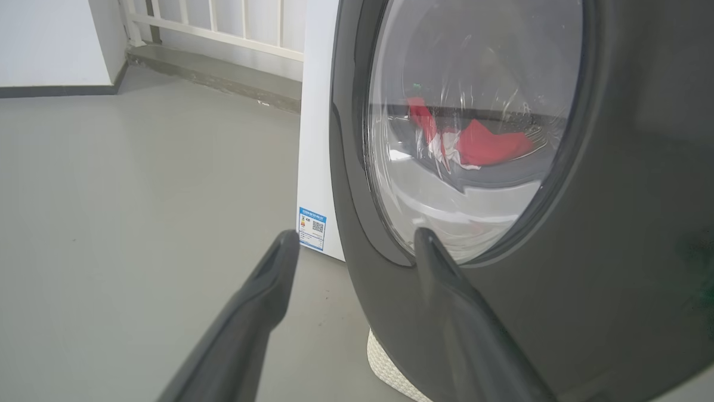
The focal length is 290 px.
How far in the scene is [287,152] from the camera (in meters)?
1.11

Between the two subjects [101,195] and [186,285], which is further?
[101,195]

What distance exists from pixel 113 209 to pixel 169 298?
0.35 metres

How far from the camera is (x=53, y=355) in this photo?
443mm

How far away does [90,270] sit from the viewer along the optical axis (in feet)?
1.92

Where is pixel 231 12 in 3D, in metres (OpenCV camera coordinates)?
(-0.571, -0.855, 1.319)

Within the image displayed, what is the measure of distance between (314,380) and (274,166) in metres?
0.71

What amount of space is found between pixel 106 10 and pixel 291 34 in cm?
86.7

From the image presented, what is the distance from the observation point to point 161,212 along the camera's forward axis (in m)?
0.76

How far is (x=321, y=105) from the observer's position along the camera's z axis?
49.9cm

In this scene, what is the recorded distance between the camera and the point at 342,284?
669 millimetres

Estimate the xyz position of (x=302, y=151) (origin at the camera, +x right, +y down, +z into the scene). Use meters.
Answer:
(-0.106, -0.094, 0.567)

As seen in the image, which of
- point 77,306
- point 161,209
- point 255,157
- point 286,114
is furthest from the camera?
point 286,114

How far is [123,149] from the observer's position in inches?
38.24

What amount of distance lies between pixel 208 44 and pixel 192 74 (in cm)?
19.7

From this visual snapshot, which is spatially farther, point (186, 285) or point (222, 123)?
point (222, 123)

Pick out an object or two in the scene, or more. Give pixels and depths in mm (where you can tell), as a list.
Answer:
- railing (212, 11): 1325 mm
- blue label (311, 227): 669 mm
- door (570, 279)

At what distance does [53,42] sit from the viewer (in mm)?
1181
